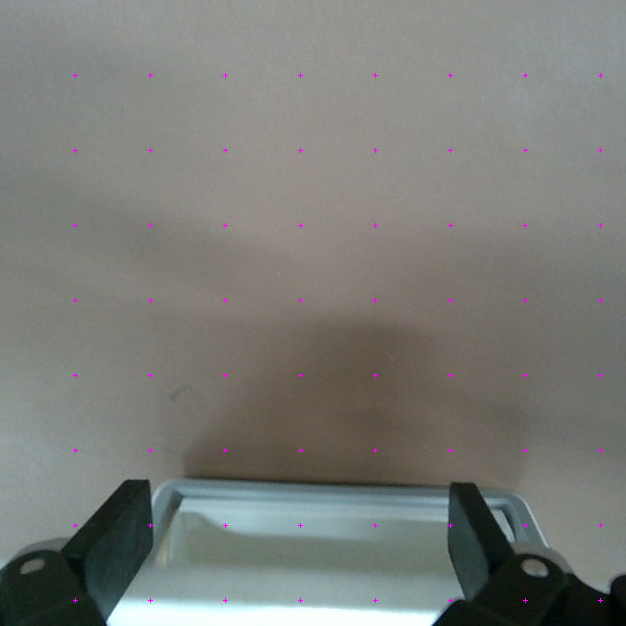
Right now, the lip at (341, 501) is 23 centimeters from the gripper tips.
